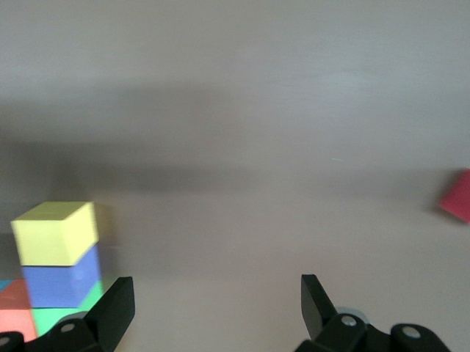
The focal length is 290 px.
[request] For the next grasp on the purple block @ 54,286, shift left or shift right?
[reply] left
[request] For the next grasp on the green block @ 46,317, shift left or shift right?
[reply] left
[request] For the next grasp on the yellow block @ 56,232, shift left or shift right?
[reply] left
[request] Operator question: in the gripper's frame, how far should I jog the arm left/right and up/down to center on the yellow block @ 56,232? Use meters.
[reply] 0.199 m to the left / 0.025 m down
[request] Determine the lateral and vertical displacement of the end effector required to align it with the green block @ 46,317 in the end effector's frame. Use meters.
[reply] 0.235 m to the left / 0.146 m down
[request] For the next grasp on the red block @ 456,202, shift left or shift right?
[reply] right
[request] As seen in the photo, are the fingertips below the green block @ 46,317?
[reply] no
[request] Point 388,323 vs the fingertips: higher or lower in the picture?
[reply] lower
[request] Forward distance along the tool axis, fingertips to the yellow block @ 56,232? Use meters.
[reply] approximately 0.166 m
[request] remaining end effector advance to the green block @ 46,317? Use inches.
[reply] approximately 7.5 in
